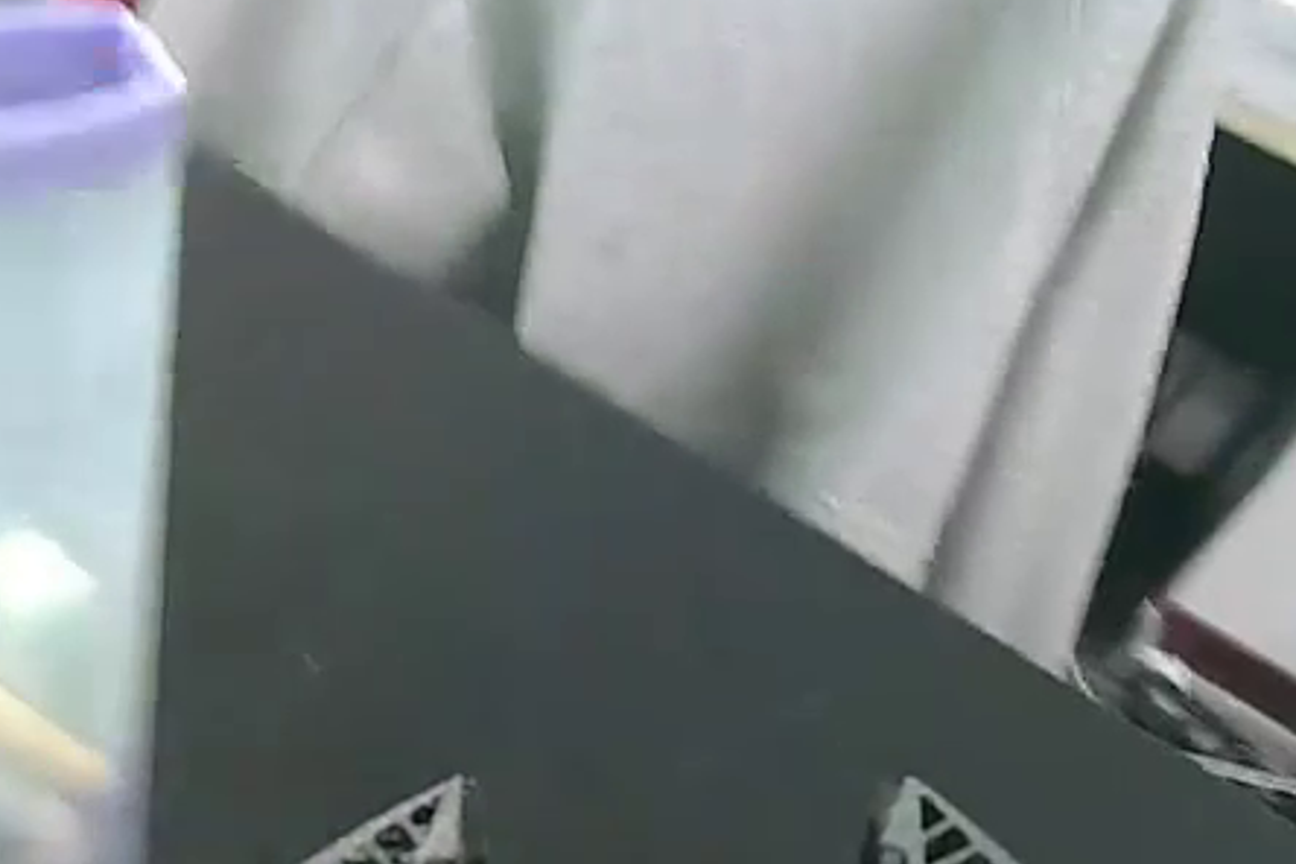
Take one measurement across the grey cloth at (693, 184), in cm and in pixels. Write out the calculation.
Actual span ≈ 50.7 cm
Edge pixels: (179, 56), (1173, 305)
Span in pixels = √((1173 − 179)² + (305 − 56)²) = 1025 px
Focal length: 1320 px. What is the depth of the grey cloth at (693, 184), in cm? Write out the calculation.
Distance from the camera = focal length × actual span / span in pixels = 1320 × 50.7 / 1025 = 65.3 cm
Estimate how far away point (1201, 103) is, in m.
0.626
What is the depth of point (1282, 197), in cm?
151.7
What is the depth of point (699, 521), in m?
0.520
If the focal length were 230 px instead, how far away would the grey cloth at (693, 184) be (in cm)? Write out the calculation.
Distance from the camera = focal length × actual span / span in pixels = 230 × 50.7 / 1025 = 11.4 cm
